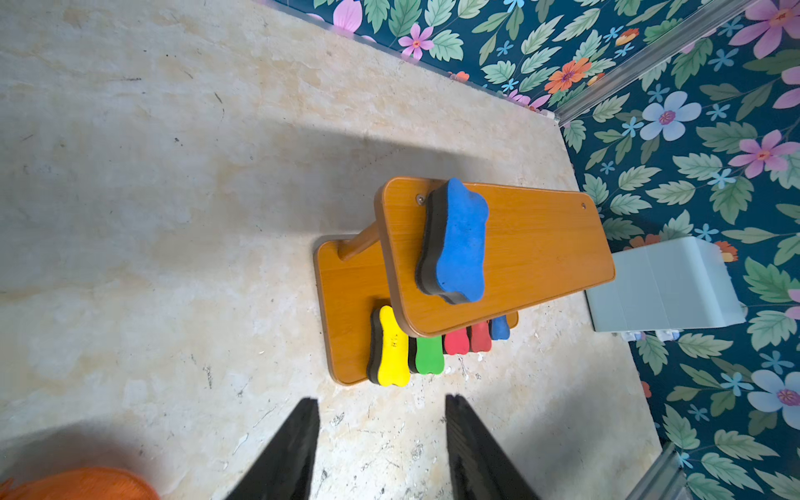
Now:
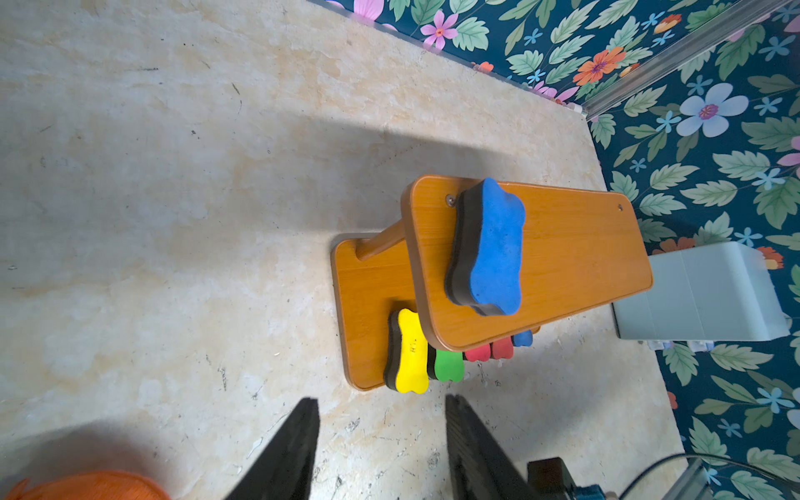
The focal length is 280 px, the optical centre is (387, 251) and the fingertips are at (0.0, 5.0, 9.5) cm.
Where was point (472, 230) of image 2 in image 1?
[439, 226]
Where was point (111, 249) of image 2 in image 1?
[95, 254]
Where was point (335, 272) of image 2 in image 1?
[318, 272]
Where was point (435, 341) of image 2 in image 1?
[408, 328]
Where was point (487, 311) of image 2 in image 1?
[454, 299]
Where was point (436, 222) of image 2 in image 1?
[407, 219]
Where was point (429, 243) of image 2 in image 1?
[400, 238]
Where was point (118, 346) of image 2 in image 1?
[103, 347]
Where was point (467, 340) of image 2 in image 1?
[437, 326]
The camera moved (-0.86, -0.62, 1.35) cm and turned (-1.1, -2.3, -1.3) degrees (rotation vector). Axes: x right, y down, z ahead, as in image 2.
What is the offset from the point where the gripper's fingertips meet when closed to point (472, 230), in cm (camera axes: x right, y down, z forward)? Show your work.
In image 1: (439, 226)
Lens distortion: small
Corrected for the turn = (439, 226) rotated by (1.1, 2.3, 1.3) degrees = (451, 222)
Shift in x = 451 - 472 = -21 px
Pixels from centre = 451 - 387 = 64 px
Depth = (focal length * move right - pixels from centre * move ahead) / shift = (280 * (-0.86) - 64 * 1.35) / (-21) = (-240.8 - 86.4) / (-21) = -327.2 / (-21) = 15.6 cm
Right of the camera = (x - centre x) * depth / focal length = (472 - 387) * 15.6 / 280 = 4.7 cm
Down from the camera = (y - centre y) * depth / focal length = (230 - 251) * 15.6 / 280 = -1.2 cm
Offset = (right, down, depth) - fingertips = (4.7, -1.2, 15.6) - (0.0, 5.0, 9.5) = (4.7, -6.2, 6.1) cm
Would closing now pinch that exact spot? no
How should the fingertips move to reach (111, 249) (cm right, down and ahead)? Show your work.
In image 1: (95, 254)
Lens distortion: small
Corrected for the turn = (95, 254) rotated by (1.1, 2.3, 1.3) degrees = (118, 242)
Shift in x = 118 - 111 = 7 px, too small to triangulate
Estimated depth: about 20.3 cm
Right of the camera = (x - centre x) * depth / focal length = (111 - 387) * 20.3 / 280 = -20.0 cm
Down from the camera = (y - centre y) * depth / focal length = (249 - 251) * 20.3 / 280 = -0.1 cm
Offset = (right, down, depth) - fingertips = (-20.0, -0.1, 20.3) - (0.0, 5.0, 9.5) = (-20.0, -5.1, 10.8) cm
Would closing now pinch that exact spot? no
